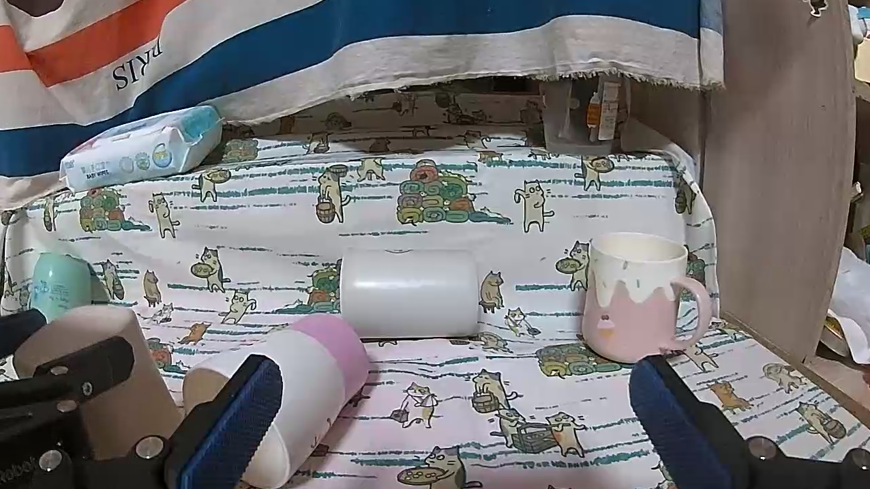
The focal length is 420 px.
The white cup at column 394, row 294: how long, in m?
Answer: 0.112 metres.
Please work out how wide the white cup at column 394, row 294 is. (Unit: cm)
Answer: 7.3 centimetres.
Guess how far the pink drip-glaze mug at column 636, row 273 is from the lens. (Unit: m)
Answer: 0.291 metres.
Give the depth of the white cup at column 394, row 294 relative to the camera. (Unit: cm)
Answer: 33.0 centimetres.
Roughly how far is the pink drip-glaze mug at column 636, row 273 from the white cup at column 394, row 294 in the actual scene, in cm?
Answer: 18.8 centimetres.
